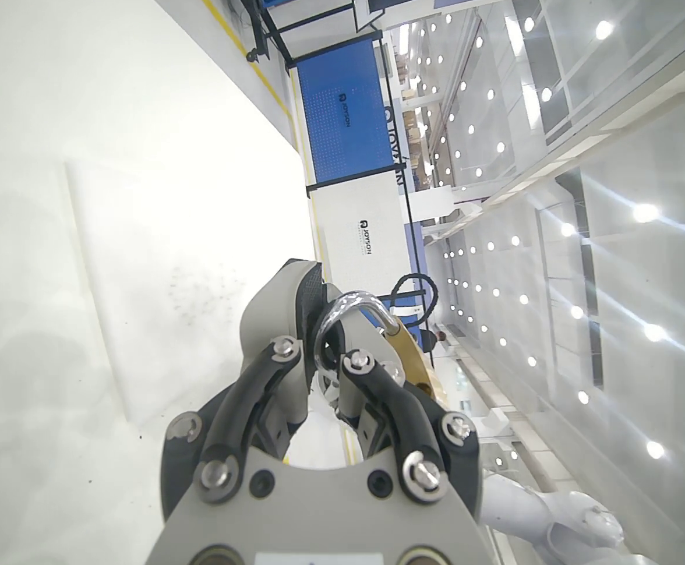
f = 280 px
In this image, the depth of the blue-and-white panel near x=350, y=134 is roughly 3.52 meters.
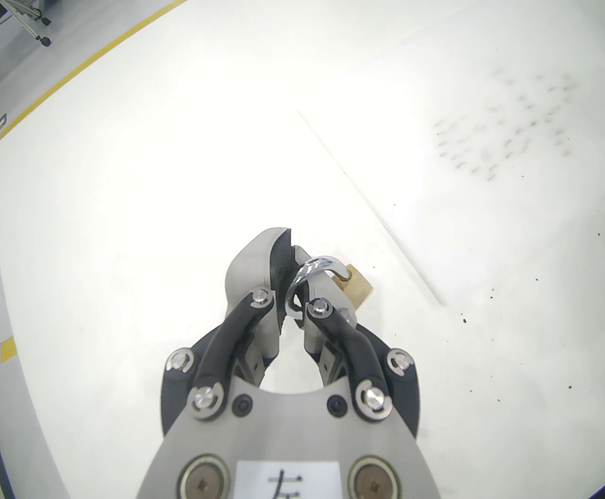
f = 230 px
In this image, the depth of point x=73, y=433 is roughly 0.18 meters.
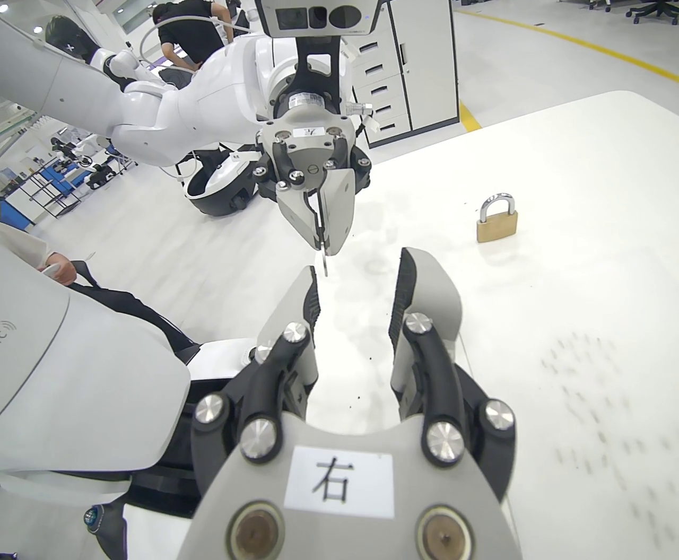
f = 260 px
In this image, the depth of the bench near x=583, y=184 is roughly 0.31 meters.
